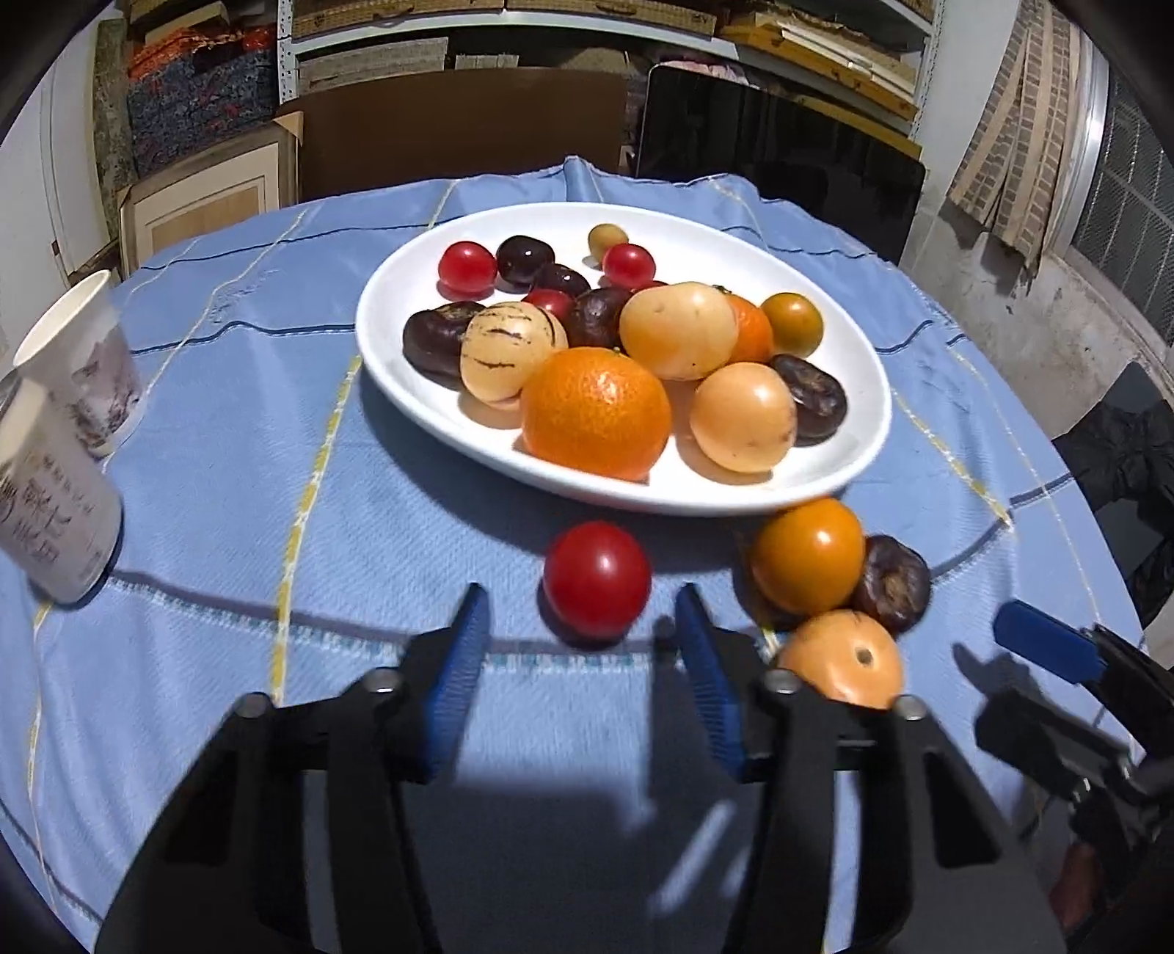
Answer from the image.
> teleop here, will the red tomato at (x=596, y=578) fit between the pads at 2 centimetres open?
No
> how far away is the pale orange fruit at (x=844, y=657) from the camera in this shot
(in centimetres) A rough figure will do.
About 10 centimetres.
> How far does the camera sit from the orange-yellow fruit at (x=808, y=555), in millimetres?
Its depth is about 119 millimetres.
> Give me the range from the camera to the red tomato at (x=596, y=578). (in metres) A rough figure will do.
0.11 metres from the camera.
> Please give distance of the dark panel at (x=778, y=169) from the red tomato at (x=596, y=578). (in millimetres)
Straight line: 2426 millimetres.
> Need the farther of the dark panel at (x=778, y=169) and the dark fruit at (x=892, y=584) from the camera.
I think the dark panel.
